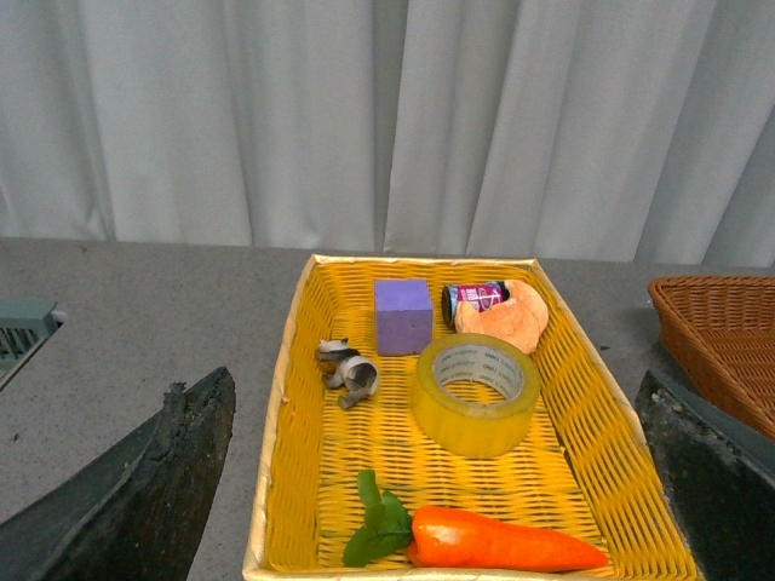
Q1. Do you know how wide the wide yellowish translucent tape roll is?
A1. 10.3 centimeters

Q2. distance camera the yellow basket at pixel (579,477)
A2. 40.1 centimeters

